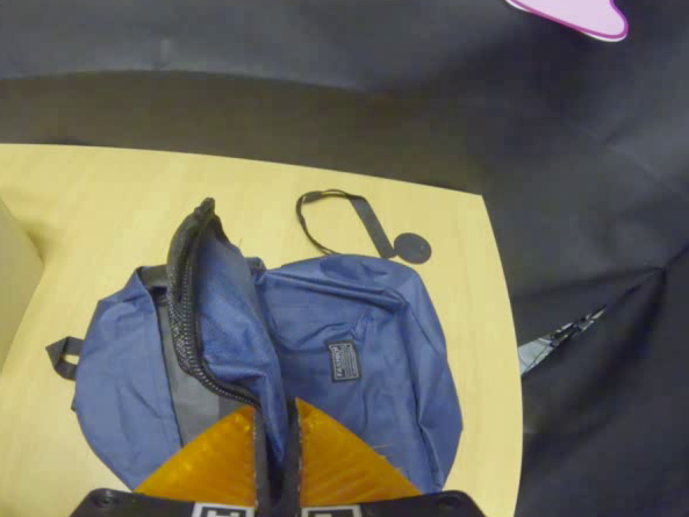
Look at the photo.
Along the camera's viewing axis, the schoolbag located at x=374, y=343 is 0.399 meters out.
The camera sees the black strap located at x=378, y=229 at a depth of 0.568 meters.
Out of the spot at x=550, y=307 and the wooden table located at x=72, y=203, the one further from the camera is the spot at x=550, y=307.
